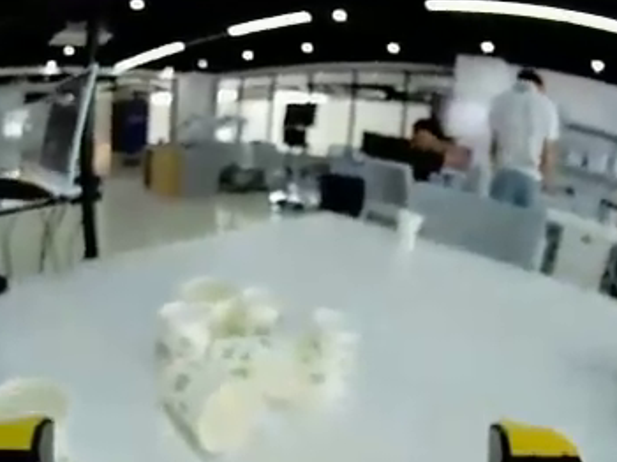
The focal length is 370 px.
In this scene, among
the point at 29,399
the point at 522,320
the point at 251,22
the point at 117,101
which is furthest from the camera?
the point at 117,101

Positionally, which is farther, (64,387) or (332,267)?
(332,267)

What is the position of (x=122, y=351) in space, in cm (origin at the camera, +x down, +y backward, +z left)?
(14.7, -40.2, 22.7)

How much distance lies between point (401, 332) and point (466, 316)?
15.7 centimetres

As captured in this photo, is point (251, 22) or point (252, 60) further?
point (252, 60)

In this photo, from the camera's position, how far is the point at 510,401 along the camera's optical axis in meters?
0.379

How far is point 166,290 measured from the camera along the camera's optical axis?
23.10 inches

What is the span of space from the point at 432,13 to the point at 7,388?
190.54 inches

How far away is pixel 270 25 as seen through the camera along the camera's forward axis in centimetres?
425.5

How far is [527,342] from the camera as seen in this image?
527mm

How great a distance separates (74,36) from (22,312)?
5420 mm

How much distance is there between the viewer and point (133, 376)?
1.177ft

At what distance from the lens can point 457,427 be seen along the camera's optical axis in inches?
13.18

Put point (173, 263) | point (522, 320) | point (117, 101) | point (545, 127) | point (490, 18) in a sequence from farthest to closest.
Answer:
point (117, 101) → point (490, 18) → point (545, 127) → point (173, 263) → point (522, 320)

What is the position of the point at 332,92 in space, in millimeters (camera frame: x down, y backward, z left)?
(-2210, -5696, -413)

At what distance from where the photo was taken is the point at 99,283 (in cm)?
57.7

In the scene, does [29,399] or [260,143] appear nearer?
[29,399]

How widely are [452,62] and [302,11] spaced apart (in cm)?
237.2

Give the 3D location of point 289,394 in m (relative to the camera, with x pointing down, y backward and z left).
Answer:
(0.166, -0.355, 0.016)

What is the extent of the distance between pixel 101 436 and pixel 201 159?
531.2 cm

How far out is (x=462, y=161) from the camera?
2928 mm

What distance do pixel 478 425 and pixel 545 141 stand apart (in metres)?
2.246

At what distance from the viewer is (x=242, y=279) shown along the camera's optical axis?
2.189ft
